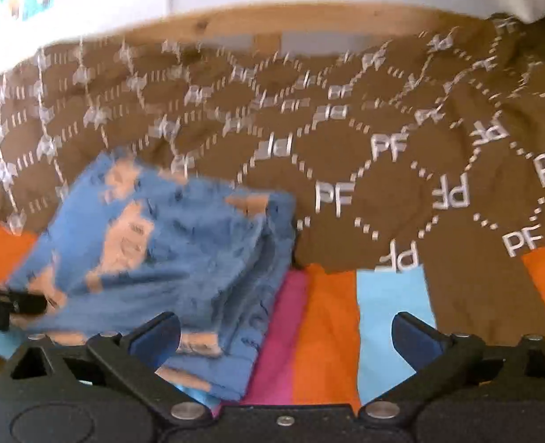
Determine whether the spot at (130, 193) is positioned farther from the camera than the spot at (282, 327).
Answer:
yep
Please tell me the depth of the spot at (188, 153) as seen from the camera. Answer in centimetres.
Answer:
33.3
The spot at (273, 293) nearer to the lens than the spot at (150, 106)?
Answer:
yep
Depth to the spot at (272, 236), please. Answer in centimetres.
Answer:
22.7
Is the gap between the camera and the spot at (410, 263) smaller than 9.2 centimetres?
Answer:
nope
